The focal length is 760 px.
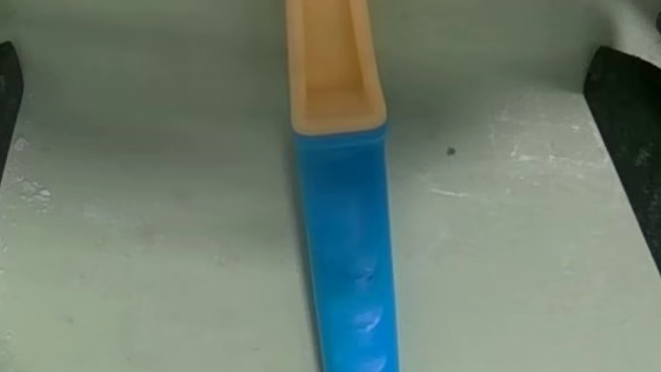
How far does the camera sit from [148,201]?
13.4 cm

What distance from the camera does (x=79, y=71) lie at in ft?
0.394

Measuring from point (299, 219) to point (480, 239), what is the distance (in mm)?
33

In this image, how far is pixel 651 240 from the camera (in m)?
0.110

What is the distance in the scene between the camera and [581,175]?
0.449 ft

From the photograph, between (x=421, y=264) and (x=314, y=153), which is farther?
(x=421, y=264)

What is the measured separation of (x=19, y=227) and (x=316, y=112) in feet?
0.203

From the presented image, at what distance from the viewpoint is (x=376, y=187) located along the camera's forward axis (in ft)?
0.404

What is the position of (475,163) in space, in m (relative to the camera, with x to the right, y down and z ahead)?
(0.024, -0.004, 0.134)

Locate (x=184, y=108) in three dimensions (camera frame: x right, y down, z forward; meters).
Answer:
(-0.025, -0.013, 0.125)

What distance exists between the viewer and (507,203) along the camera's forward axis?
5.46 inches

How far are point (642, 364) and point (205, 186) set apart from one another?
0.304ft

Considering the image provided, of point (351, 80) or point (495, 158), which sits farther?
point (495, 158)

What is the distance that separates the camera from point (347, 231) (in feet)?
0.419

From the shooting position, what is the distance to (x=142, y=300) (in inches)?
5.70

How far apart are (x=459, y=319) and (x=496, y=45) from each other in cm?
5.5

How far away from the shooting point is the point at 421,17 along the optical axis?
12.0 cm

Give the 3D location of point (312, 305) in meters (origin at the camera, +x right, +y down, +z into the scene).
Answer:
(-0.004, 0.022, 0.148)

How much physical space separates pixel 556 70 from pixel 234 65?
5.2cm

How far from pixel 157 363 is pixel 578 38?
0.099 metres

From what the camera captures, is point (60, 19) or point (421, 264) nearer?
point (60, 19)
